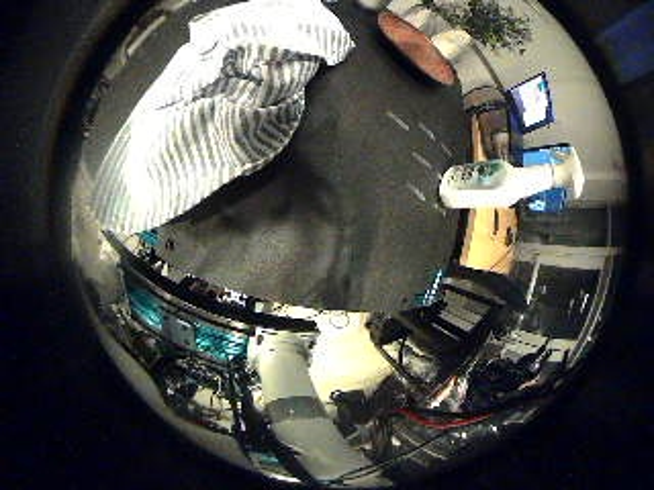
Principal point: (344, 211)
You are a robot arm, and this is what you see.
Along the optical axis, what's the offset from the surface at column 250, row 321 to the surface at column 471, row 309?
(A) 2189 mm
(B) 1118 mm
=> B
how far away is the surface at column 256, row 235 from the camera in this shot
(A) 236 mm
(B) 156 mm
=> B
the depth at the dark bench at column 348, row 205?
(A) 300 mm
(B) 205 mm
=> B
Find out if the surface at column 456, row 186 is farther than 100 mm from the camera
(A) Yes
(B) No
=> A
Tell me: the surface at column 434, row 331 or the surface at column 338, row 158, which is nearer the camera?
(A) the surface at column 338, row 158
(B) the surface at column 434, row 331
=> A
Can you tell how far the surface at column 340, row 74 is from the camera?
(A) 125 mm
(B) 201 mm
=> B
